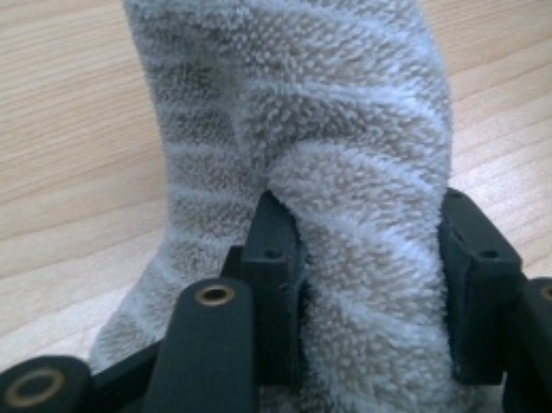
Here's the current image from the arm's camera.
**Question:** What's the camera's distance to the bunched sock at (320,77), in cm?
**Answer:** Around 8.6 centimetres.

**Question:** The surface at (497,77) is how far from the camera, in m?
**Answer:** Roughly 0.171 metres from the viewpoint.

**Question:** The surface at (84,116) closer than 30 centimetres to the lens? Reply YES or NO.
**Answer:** YES

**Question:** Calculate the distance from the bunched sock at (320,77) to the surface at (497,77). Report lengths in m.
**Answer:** ~0.118 metres

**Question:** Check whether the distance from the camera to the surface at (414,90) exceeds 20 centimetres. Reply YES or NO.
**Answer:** NO

